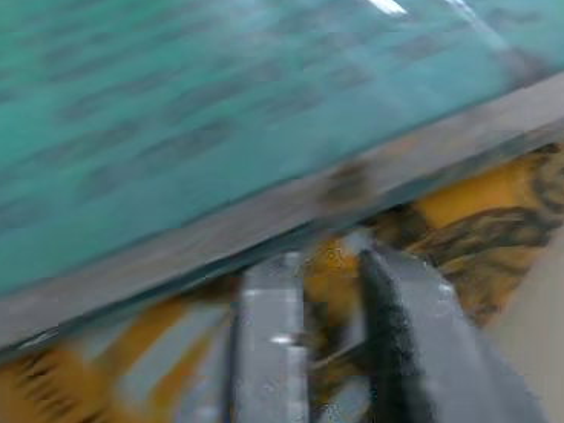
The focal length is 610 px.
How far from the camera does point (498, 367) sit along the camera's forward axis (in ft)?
0.224

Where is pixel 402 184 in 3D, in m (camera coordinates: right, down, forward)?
(0.023, -0.005, 0.118)

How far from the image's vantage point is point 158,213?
91mm

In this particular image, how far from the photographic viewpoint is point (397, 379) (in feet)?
0.228

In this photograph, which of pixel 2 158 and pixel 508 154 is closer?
pixel 2 158

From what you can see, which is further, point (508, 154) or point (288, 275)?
point (508, 154)

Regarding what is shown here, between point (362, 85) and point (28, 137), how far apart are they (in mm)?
57

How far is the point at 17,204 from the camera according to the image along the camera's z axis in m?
0.090

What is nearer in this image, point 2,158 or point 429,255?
point 2,158

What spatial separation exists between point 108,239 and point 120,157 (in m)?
0.013

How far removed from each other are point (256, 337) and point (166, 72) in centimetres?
5.4

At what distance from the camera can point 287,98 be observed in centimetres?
10.5

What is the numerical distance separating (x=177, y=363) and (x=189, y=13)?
6.4 centimetres

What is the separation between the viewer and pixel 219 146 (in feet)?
0.323

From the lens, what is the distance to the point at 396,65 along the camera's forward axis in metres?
0.108

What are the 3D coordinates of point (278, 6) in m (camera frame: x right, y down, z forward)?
(-0.001, -0.039, 0.113)

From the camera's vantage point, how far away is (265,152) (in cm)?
10.1

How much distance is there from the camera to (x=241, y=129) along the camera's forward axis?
0.331 feet

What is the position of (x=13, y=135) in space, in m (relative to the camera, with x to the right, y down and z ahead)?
(-0.043, -0.012, 0.095)
